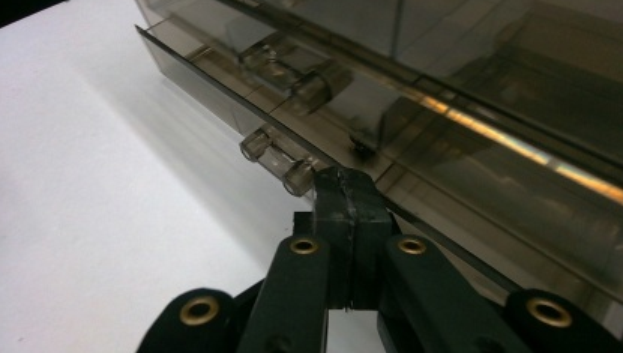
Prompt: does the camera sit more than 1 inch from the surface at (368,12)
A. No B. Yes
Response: B.

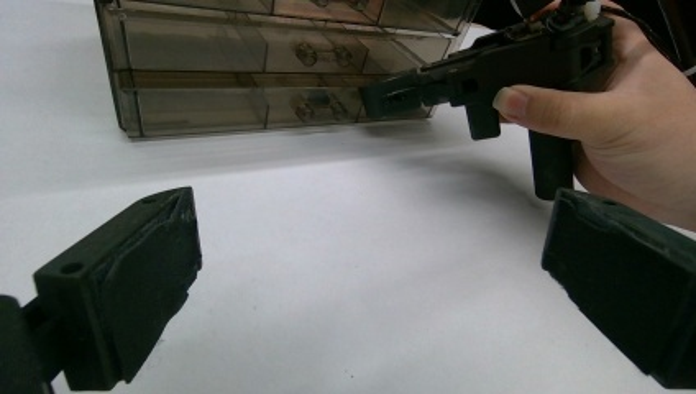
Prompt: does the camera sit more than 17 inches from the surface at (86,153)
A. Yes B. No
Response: B.

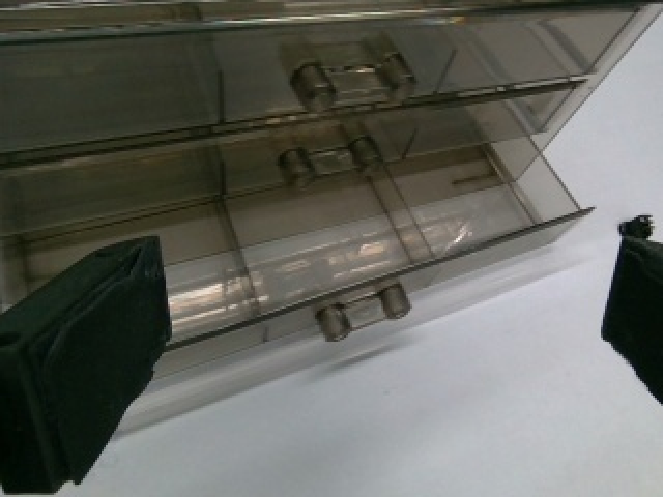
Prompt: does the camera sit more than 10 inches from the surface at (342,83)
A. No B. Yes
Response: A.

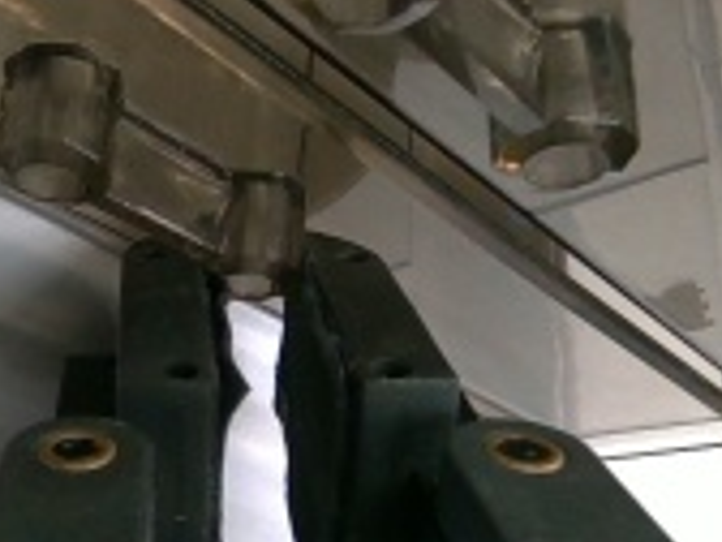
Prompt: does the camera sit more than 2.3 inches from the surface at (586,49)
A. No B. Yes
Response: B.

